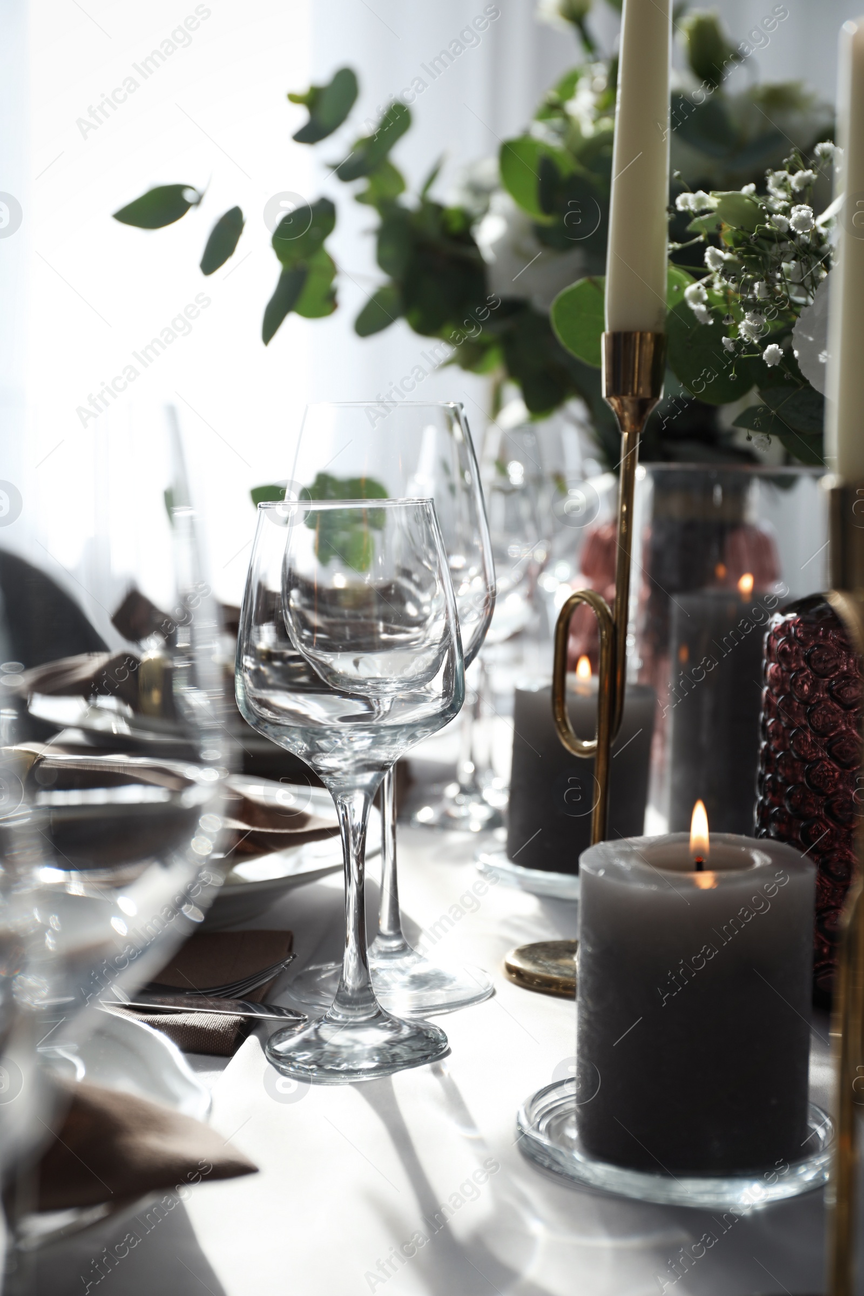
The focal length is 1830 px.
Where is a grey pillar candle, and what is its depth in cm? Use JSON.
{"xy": [693, 1005], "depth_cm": 51.7}
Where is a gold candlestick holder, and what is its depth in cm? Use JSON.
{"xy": [628, 406], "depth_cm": 65.6}
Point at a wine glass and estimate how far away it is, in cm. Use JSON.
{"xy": [461, 516], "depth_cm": 78.2}
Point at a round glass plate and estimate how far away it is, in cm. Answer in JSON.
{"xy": [663, 1189], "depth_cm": 50.9}
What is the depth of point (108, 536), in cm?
52.8
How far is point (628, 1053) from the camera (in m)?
0.524
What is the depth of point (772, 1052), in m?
0.519
